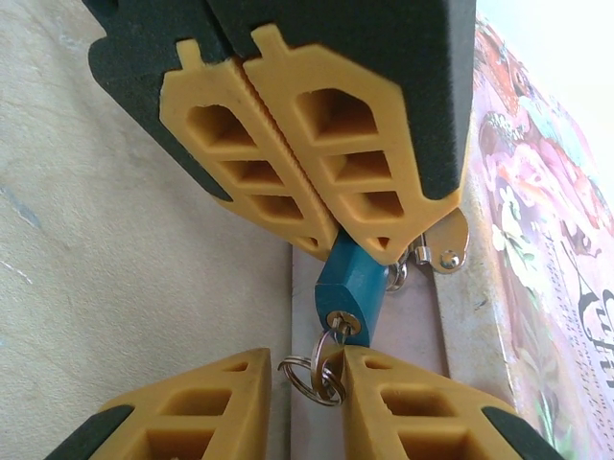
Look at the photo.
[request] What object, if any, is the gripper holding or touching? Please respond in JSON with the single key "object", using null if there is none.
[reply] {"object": "blue padlock"}
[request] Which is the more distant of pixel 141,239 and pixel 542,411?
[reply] pixel 141,239
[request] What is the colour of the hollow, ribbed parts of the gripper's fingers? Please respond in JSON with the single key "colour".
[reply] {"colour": "yellow-orange"}
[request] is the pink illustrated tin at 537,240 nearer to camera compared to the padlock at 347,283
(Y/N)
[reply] N
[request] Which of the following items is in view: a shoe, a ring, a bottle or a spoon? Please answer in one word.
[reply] Ring
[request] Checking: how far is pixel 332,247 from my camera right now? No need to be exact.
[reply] 9 cm
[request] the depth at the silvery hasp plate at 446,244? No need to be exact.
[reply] 10 cm
